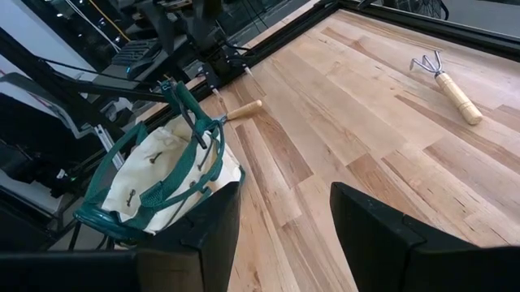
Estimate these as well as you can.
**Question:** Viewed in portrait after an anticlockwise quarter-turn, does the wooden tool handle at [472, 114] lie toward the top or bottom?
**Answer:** top

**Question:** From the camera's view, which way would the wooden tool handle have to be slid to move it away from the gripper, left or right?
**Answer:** right

